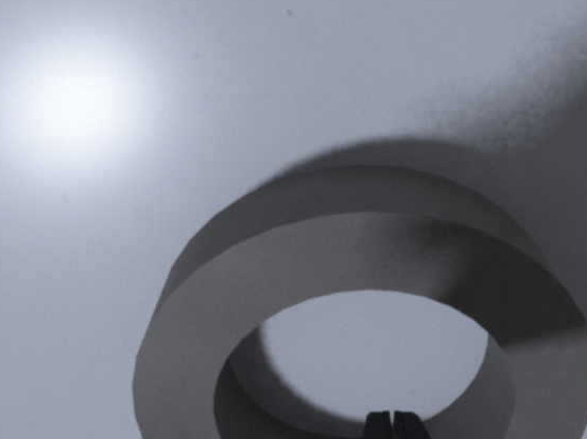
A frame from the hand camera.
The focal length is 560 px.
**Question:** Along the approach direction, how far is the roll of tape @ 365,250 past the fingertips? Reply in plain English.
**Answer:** Moving straight along its axis, the tool tip reaches the level of the roll of tape @ 365,250 after 1.5 centimetres.

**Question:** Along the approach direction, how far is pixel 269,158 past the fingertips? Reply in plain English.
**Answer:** Moving straight along its axis, the tool tip reaches the level of pixel 269,158 after 3.8 centimetres.

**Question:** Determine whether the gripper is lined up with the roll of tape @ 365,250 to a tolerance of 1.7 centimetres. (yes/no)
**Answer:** no

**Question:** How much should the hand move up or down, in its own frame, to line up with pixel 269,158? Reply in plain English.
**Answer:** In the gripper's frame, pixel 269,158 sits relative to its pointing line, up or down, at 4.5 centimetres up.

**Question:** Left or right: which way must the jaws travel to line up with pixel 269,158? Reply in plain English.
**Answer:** To line up with pixel 269,158, the gripper must shift left.

